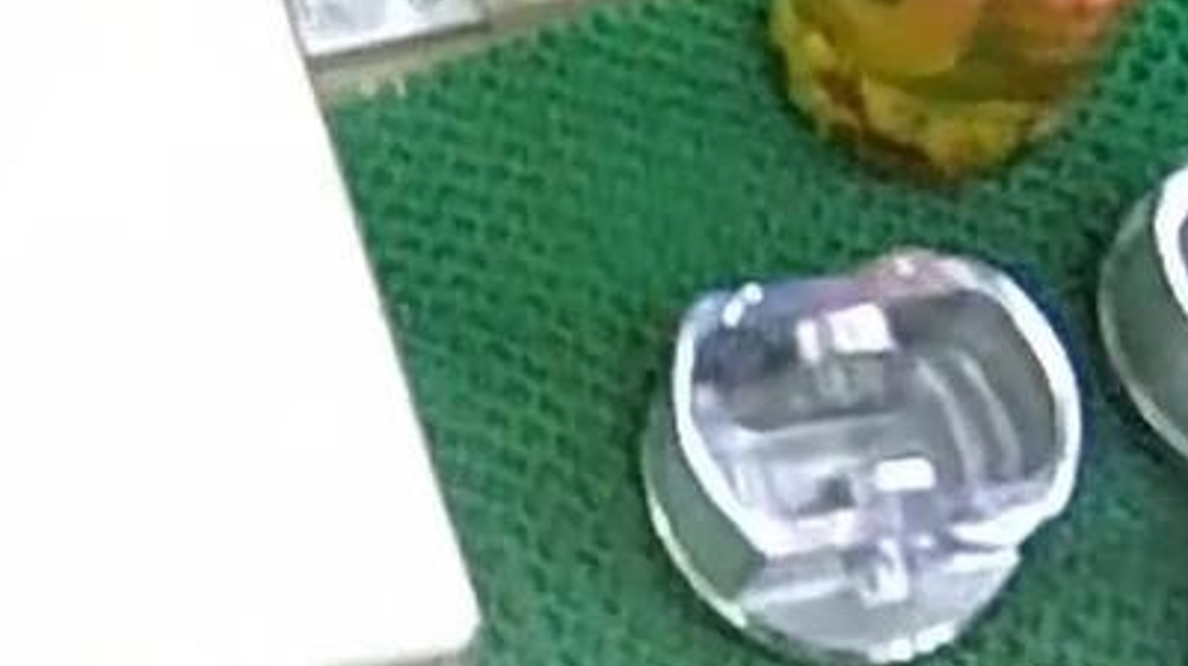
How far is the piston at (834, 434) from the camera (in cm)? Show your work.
Opposite edges: (639, 458), (1081, 458)
True size ≈ 10.8 cm
Apparent size = 1081 − 639 = 442 px
Focal length ≈ 2350 px
Distance = focal length × true size / apparent size = 2350 × 10.8 / 442 = 57.4 cm
